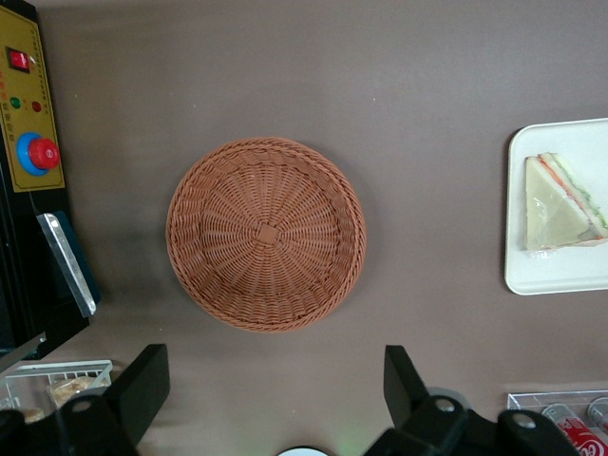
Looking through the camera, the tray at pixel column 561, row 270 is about 58.6 cm away.
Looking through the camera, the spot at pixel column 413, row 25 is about 51.4 cm away.
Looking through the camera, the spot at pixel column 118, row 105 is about 55.3 cm away.
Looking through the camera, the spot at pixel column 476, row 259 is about 58.9 cm away.
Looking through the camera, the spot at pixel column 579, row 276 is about 58.8 cm away.
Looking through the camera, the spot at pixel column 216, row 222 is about 57.8 cm away.
